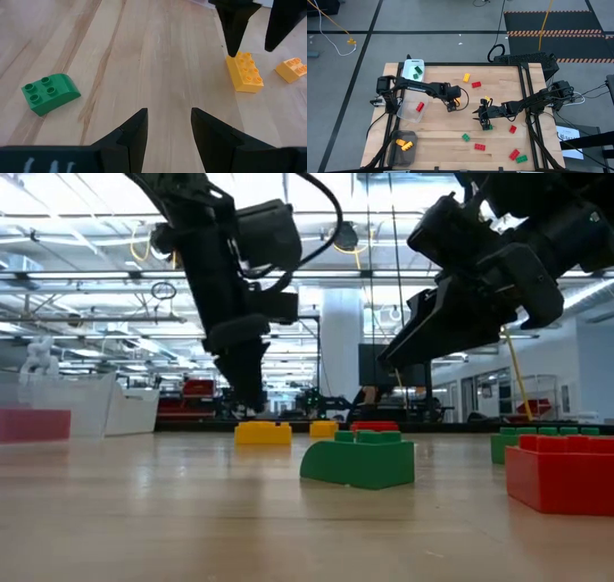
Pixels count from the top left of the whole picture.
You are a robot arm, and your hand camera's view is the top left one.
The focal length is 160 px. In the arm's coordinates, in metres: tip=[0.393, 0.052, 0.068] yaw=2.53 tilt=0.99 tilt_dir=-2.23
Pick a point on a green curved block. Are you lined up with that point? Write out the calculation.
Green curved block: pixel (50, 92)
Going straight down, the gripper lands at: (159, 141)
Error right in the picture ≈ -0.110 m
Error up in the picture ≈ 0.035 m
Picture right, in the arm's axes = (cos(yaw), sin(yaw)) = (cos(2.53), sin(2.53)) = (-0.819, 0.574)
Picture up, in the arm's axes = (-sin(yaw), cos(yaw)) = (-0.574, -0.819)
Move = error right × picture right + error up × picture up = -0.110 × (-0.819, 0.574) + 0.035 × (-0.574, -0.819) = (0.070, -0.092) m
Target = tip + move = (0.393, 0.052) + (0.070, -0.092) = (0.463, -0.040) m
Distance to move = √(0.070² + (-0.092)²) = 0.116 m
Lined up (within 0.02 m)? 0.116 ≥ 0.02, so no
